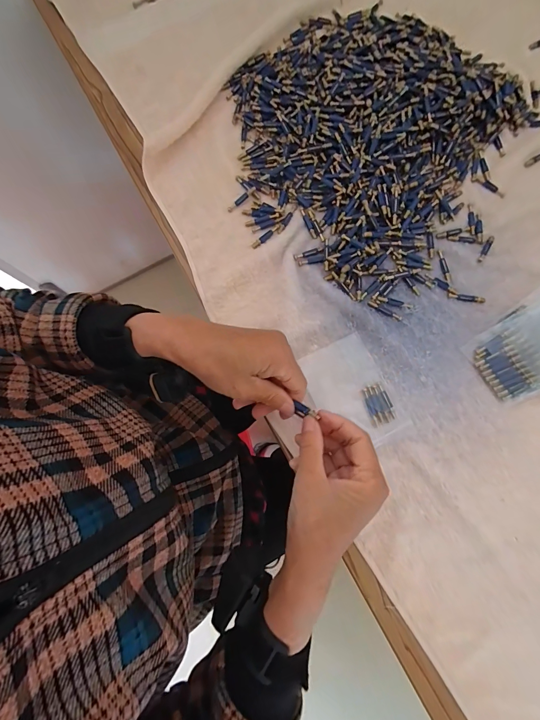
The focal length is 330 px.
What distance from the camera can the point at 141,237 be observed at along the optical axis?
3.472ft

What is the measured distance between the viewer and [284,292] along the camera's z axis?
35.9 cm

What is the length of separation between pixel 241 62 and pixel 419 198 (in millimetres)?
287

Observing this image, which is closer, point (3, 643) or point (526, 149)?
point (3, 643)

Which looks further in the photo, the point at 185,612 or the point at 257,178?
the point at 257,178

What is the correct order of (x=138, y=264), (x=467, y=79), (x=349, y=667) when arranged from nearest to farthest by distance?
(x=467, y=79)
(x=138, y=264)
(x=349, y=667)

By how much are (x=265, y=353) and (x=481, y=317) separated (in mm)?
256

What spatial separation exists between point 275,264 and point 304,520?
0.260 metres

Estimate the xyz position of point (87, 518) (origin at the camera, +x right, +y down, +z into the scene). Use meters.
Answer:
(-0.106, 0.092, 0.190)

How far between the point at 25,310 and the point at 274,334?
22.7 centimetres

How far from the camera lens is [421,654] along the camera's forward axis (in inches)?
11.59

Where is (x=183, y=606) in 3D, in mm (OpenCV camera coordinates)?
(-67, 192, 255)

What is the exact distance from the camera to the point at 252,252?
1.227 feet

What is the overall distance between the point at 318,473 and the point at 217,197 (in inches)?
13.01

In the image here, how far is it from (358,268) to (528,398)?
0.725 ft

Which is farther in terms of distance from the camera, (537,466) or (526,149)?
(526,149)

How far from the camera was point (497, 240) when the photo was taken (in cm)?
37.8

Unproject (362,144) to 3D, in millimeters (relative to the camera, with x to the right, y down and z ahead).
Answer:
(112, -259, 395)

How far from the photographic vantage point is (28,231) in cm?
96.4

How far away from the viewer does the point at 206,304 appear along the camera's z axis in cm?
36.9

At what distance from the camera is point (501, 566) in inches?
12.21

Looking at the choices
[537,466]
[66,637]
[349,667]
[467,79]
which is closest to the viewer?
[66,637]

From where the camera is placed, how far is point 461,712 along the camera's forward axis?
285 millimetres
